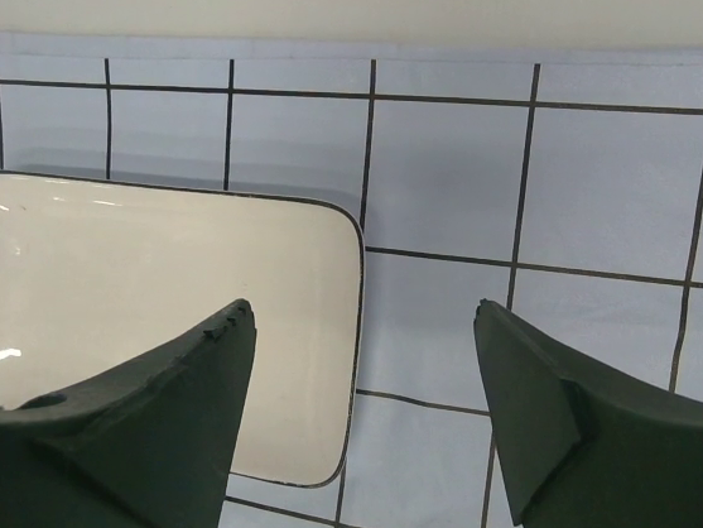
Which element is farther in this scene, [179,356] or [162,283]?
[162,283]

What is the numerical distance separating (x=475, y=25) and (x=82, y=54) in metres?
0.23

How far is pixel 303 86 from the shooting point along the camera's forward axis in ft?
0.88

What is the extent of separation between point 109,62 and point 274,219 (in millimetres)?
151

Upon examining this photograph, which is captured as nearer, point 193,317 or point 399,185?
point 399,185

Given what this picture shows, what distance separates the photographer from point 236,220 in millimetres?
267

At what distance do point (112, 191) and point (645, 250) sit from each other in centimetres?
28.6

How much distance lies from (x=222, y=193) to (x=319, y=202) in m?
0.05

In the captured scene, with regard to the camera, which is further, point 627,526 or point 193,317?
point 193,317

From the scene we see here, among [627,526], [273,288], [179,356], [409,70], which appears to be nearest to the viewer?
[627,526]

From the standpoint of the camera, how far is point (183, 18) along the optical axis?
283 mm

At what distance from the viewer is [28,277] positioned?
31.8 cm

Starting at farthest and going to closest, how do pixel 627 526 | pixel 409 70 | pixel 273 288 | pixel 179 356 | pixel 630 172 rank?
pixel 273 288 > pixel 409 70 > pixel 630 172 > pixel 179 356 > pixel 627 526

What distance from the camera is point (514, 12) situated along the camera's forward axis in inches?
9.33

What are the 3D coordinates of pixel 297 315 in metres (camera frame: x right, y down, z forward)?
(-0.029, 0.028, 0.271)

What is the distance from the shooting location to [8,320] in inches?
12.63

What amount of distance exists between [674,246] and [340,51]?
0.20 meters

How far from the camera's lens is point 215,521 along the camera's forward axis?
4.46 inches

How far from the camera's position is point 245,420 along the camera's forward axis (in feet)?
0.95

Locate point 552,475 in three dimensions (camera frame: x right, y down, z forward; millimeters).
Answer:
(37, 39, 88)

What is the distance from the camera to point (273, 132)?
0.911ft

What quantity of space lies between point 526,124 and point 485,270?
3.05 inches

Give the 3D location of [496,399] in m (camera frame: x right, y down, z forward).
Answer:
(0.038, 0.035, 0.126)
